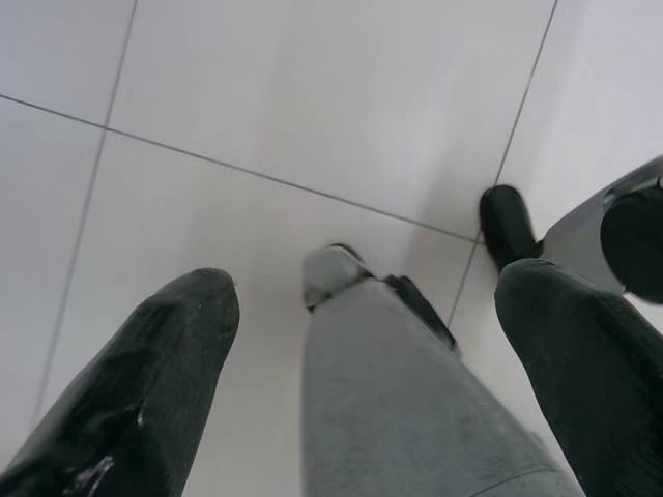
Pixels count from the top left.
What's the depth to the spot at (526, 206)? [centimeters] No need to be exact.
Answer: 61
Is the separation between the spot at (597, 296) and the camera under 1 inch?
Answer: nope
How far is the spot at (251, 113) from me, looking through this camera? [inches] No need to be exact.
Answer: 23
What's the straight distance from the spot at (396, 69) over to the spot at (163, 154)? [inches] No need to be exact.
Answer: 14
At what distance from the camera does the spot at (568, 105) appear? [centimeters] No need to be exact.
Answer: 59
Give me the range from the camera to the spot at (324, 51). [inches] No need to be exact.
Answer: 23
